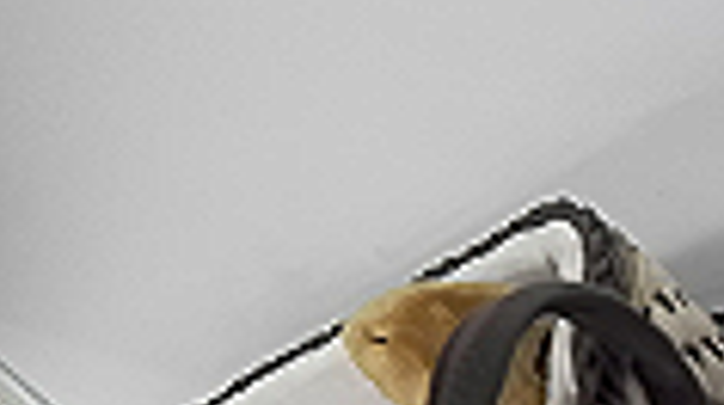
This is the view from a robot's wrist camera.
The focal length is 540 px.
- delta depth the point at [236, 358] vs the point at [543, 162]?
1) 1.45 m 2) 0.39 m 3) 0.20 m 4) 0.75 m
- 2
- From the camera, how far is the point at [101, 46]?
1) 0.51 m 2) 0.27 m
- 1
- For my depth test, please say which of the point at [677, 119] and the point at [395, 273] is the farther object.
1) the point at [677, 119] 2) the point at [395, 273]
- 2
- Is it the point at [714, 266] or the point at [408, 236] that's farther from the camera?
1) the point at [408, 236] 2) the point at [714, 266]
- 1
